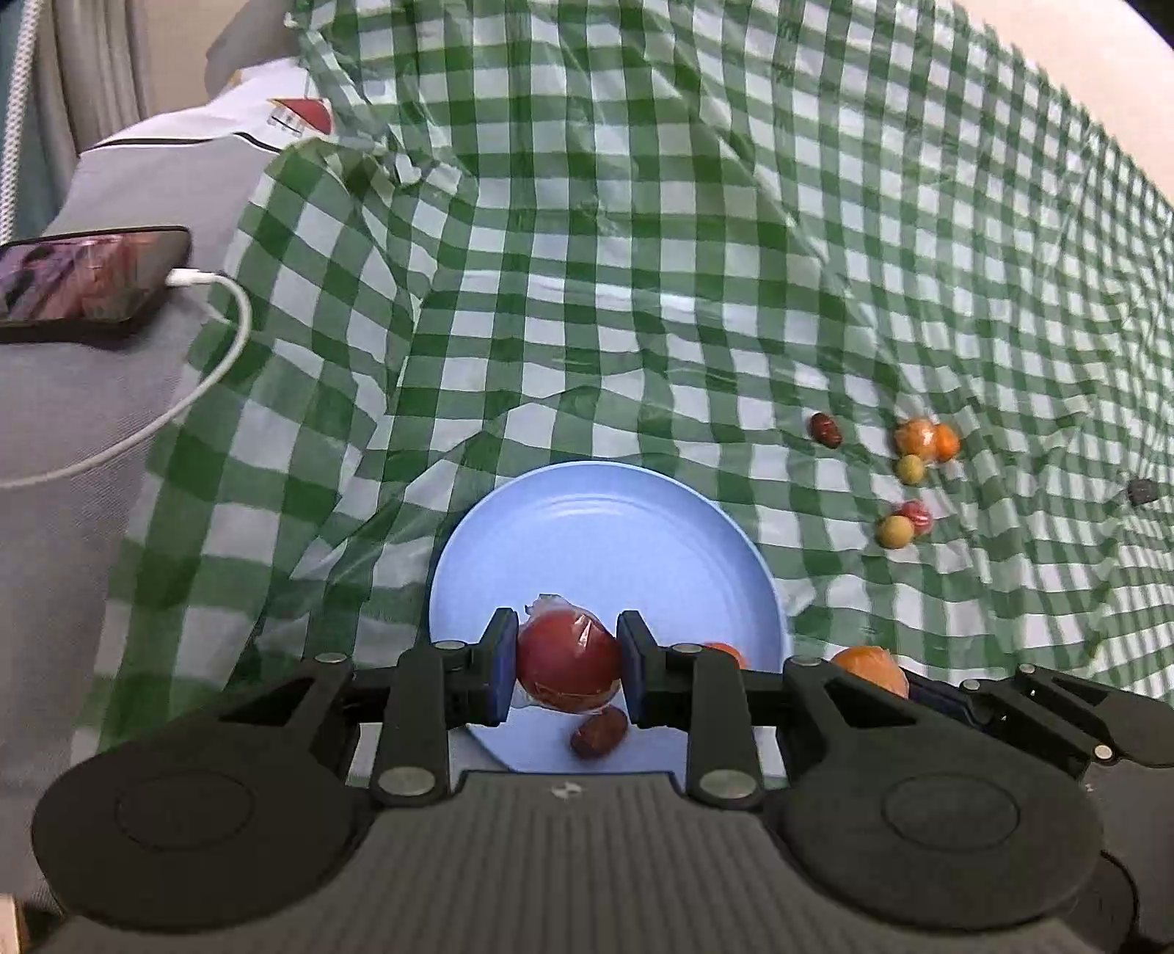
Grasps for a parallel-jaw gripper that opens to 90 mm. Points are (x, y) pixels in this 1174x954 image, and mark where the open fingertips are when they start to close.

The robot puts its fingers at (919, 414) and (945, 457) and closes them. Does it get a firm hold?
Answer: No

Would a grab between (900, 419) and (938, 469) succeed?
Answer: Yes

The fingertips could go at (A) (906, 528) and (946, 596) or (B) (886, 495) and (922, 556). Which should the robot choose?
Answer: B

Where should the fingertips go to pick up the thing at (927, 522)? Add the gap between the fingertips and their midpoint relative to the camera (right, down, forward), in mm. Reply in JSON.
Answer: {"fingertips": [[889, 498], [920, 551]], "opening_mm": 50, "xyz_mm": [265, 27, 373]}

